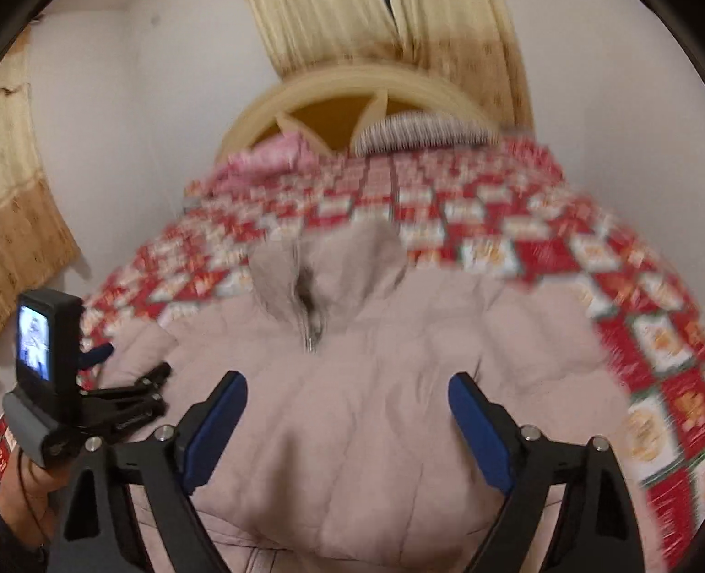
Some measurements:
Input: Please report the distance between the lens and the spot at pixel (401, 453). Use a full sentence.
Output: The depth of the spot at pixel (401, 453) is 139 mm.
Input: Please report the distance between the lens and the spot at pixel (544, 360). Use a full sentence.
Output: The depth of the spot at pixel (544, 360) is 164 mm.
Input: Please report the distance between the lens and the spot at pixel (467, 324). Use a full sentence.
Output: The depth of the spot at pixel (467, 324) is 219 mm.
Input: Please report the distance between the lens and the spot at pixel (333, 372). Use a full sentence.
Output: The depth of the spot at pixel (333, 372) is 217 mm.
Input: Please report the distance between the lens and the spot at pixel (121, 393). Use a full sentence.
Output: The depth of the spot at pixel (121, 393) is 162 mm.
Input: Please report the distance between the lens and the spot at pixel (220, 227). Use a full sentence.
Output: The depth of the spot at pixel (220, 227) is 744 mm.
